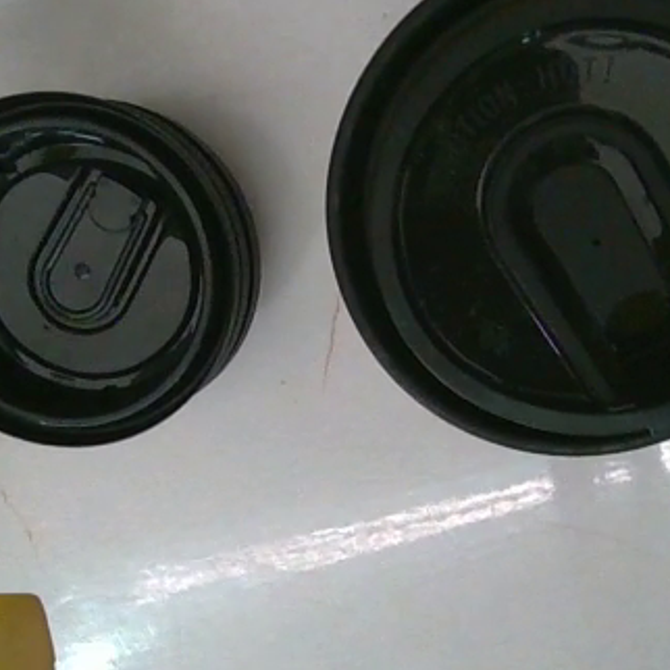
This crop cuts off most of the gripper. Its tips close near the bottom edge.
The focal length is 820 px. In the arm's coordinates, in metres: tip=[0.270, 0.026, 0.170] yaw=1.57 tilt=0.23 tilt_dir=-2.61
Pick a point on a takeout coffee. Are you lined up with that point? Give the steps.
Takeout coffee: pixel (589, 190)
Where the gripper would land: (448, 318)
Gap right in the image: about 0.025 m
Gap up in the image: about 0.047 m
Image right, in the arm's axes = (cos(yaw), sin(yaw)) = (cos(1.57), sin(1.57)) = (0.001, 1.000)
Image up, in the arm's axes = (-sin(yaw), cos(yaw)) = (-1.000, 0.001)
Move = gap right * image right + gap up * image up = 0.025 * (0.001, 1.000) + 0.047 * (-1.000, 0.001) = (-0.047, 0.025) m
Goal = tip + move = (0.270, 0.026) + (-0.047, 0.025) = (0.223, 0.051) m
Length of the move = sqrt((-0.047)^2 + 0.025^2) = 0.053 m
Lined up (within 0.02 m)? 0.053 >= 0.02, so no
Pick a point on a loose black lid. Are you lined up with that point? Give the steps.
Loose black lid: pixel (73, 269)
Where the gripper would land: (448, 318)
Gap right in the image: about -0.101 m
Gap up in the image: about 0.018 m
Image right, in the arm's axes = (cos(yaw), sin(yaw)) = (cos(1.57), sin(1.57)) = (0.001, 1.000)
Image up, in the arm's axes = (-sin(yaw), cos(yaw)) = (-1.000, 0.001)
Move = gap right * image right + gap up * image up = -0.101 * (0.001, 1.000) + 0.018 * (-1.000, 0.001) = (-0.018, -0.101) m
Goal = tip + move = (0.270, 0.026) + (-0.018, -0.101) = (0.252, -0.075) m
Length of the move = sqrt((-0.018)^2 + (-0.101)^2) = 0.103 m
Lined up (within 0.02 m)? 0.103 >= 0.02, so no
